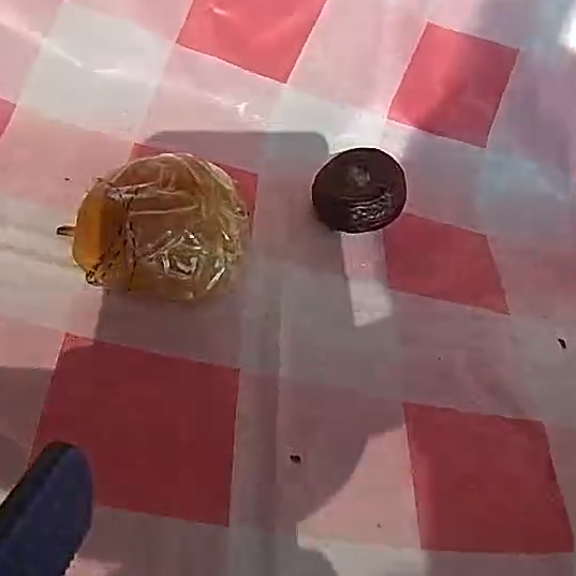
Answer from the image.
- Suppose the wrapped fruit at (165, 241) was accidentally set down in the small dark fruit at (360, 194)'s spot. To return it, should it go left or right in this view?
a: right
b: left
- b
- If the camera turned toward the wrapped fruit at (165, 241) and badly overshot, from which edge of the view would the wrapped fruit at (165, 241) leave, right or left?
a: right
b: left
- a
